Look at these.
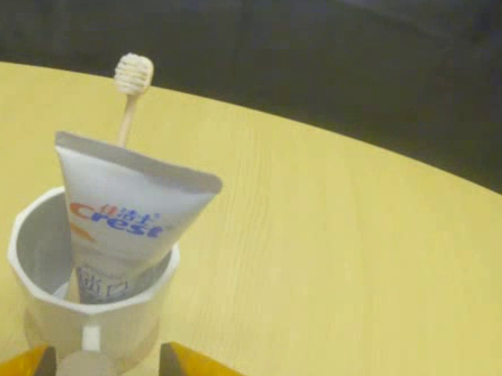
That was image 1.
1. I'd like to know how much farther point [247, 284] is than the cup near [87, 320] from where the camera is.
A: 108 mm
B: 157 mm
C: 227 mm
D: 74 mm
B
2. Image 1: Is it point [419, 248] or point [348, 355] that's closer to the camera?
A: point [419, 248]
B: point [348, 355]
B
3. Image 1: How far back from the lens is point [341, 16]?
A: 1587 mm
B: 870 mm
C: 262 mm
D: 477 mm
D
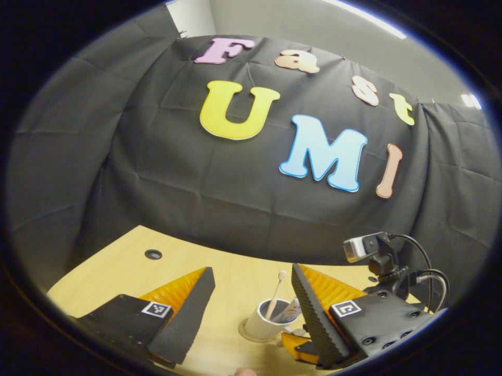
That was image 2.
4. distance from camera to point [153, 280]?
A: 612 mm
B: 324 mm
B
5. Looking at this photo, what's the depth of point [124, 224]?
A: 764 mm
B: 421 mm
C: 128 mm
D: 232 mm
A
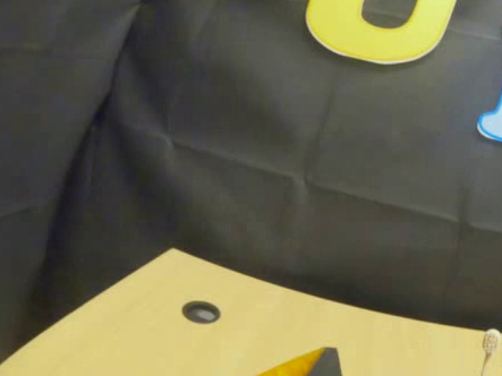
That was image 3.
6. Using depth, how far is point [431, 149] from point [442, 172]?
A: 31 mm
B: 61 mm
B
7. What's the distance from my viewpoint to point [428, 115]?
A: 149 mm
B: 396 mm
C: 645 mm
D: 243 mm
C
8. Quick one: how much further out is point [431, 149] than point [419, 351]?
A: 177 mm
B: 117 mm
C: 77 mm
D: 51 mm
A
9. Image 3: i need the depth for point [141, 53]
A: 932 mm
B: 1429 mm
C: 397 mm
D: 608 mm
A
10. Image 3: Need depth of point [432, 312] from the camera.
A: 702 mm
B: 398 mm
A
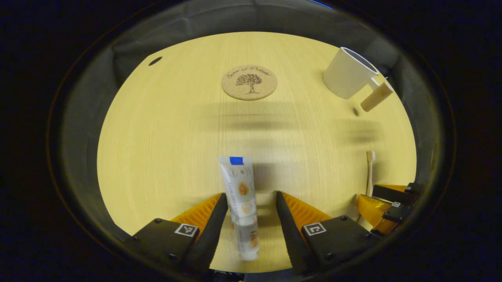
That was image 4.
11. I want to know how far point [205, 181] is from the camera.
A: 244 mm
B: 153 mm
B
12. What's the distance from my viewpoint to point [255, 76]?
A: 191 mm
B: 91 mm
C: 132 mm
A
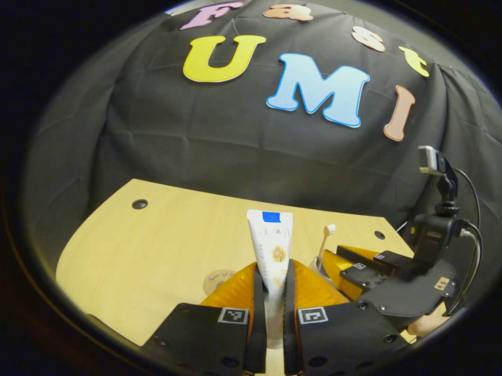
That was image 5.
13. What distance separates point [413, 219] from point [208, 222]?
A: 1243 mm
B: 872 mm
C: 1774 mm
A
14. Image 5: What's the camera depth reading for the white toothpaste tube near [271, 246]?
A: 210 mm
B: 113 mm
B
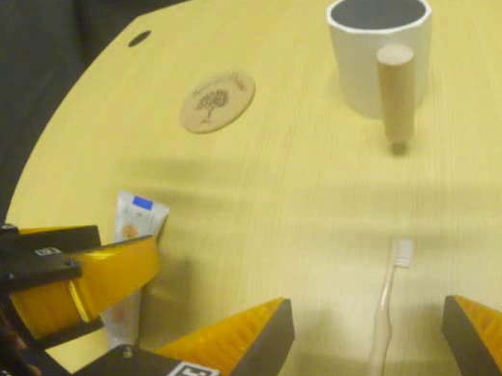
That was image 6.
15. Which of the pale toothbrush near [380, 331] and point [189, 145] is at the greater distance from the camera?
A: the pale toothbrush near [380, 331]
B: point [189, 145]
B
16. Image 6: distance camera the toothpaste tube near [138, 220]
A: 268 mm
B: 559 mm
A
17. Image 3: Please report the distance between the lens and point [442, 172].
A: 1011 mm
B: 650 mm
B
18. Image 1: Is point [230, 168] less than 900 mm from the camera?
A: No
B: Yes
B
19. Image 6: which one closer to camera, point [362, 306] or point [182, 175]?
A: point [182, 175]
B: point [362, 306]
B
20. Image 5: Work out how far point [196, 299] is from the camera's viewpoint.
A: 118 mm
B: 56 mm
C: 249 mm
C
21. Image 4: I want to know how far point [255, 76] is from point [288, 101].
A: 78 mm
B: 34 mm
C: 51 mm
A
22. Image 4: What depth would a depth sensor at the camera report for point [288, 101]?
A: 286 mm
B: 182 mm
B
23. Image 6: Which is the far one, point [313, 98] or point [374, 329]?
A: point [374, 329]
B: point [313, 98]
B
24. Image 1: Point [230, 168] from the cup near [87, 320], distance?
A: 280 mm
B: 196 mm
A
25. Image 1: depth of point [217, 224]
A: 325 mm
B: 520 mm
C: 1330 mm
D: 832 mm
A
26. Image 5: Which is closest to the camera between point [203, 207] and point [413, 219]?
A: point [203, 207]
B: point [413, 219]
A
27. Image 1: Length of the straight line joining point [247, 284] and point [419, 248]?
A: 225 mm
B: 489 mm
A
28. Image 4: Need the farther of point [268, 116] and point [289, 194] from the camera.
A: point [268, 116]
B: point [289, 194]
A
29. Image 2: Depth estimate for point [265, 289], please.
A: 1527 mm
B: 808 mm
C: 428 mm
C
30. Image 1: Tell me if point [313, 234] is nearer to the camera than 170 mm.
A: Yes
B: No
B
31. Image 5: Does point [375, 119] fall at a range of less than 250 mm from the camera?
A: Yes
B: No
B
